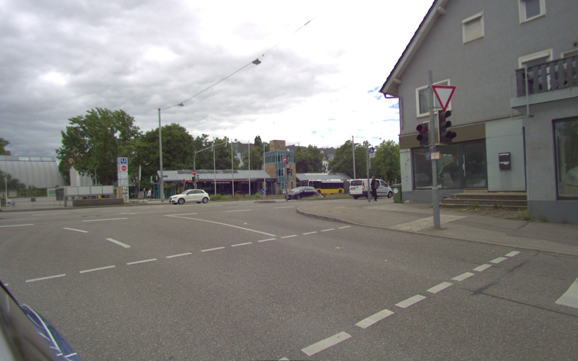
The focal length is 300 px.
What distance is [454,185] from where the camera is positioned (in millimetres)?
14201

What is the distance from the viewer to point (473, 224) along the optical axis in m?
7.97

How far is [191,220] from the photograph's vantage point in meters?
10.5

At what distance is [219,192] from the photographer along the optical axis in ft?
149

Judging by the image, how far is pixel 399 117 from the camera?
53.3ft

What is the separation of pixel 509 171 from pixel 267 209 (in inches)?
417

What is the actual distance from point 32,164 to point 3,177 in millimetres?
3980

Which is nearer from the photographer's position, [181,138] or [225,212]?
[225,212]

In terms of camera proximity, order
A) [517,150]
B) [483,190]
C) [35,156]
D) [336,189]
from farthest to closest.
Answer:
[336,189] → [35,156] → [483,190] → [517,150]

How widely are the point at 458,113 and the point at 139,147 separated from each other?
7025cm

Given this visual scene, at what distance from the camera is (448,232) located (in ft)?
23.9

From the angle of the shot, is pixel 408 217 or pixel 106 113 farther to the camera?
pixel 106 113

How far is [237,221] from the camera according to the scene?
994 centimetres

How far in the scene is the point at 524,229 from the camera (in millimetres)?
7228

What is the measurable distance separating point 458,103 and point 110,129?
78521mm

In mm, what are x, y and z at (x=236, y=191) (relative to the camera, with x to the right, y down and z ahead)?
(-7473, 1878, 47001)

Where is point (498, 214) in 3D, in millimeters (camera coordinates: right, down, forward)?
(6808, 1076, 9579)

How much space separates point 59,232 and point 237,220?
16.3 feet

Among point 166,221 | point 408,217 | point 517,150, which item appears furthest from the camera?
point 517,150

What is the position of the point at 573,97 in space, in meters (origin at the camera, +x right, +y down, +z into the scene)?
(7.50, -2.07, 7.79)

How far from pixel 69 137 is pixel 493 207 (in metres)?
78.7

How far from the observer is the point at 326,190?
6117cm

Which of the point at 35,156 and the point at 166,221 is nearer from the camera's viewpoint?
the point at 166,221
